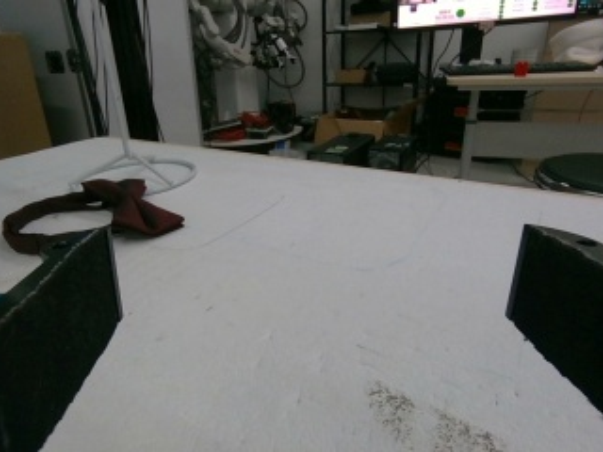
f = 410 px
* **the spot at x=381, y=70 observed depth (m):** 2.86
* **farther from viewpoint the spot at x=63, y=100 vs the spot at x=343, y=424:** spot at x=63, y=100
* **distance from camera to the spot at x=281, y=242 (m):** 0.30
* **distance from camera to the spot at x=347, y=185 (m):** 0.41
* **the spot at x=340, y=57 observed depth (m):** 3.13
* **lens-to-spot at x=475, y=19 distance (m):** 1.52
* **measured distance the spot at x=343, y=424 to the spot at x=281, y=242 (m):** 0.16
